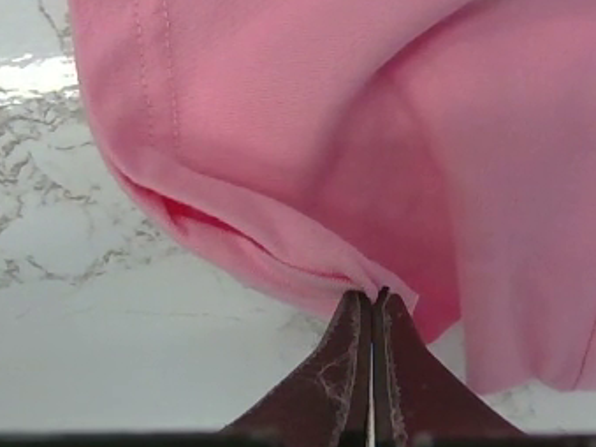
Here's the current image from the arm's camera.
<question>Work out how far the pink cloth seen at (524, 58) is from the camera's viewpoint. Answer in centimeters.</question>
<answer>16.0cm</answer>
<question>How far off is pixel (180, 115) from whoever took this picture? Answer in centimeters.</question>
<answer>16.8cm</answer>
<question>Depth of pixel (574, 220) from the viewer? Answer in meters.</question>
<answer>0.176m</answer>
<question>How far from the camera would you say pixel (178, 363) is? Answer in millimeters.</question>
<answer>203mm</answer>
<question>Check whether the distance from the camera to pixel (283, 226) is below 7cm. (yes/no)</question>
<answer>No</answer>
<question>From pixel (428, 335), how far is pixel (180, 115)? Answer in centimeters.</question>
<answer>9.0cm</answer>
